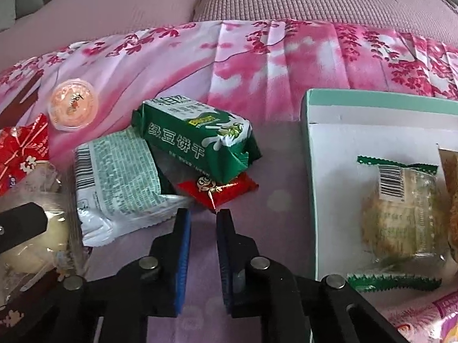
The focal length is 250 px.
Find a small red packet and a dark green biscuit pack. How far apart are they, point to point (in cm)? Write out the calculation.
Small red packet: at (220, 187), depth ≈ 13.1 cm
Dark green biscuit pack: at (196, 141), depth ≈ 12.8 cm
Difference in the image plane ≈ 2.8 cm
Depth difference = 13.1 - 12.8 = 0.3 cm
Straight-line distance = sqrt(difference in the image plane^2 + depth difference^2) = sqrt(2.8^2 + 0.3^2) = 2.8 cm
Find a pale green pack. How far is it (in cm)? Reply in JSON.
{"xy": [120, 181], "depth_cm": 13.2}
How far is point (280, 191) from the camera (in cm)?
13.7
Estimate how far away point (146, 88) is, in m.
0.212
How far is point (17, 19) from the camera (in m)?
0.795
